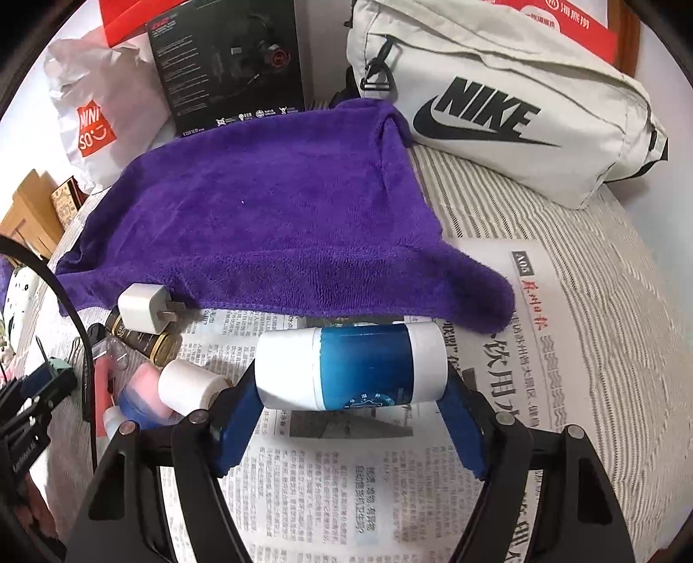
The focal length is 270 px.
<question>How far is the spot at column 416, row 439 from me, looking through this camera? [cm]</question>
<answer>Roughly 11.2 cm from the viewpoint.</answer>
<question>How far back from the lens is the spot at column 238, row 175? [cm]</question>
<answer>I'd estimate 22.7 cm.</answer>
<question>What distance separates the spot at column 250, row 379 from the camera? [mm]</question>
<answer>Around 94 mm.</answer>
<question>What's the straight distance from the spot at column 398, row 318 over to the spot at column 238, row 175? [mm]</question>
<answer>Approximately 206 mm.</answer>
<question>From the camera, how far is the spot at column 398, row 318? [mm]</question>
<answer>Looks like 146 mm.</answer>
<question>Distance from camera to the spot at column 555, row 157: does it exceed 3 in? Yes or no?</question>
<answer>yes</answer>
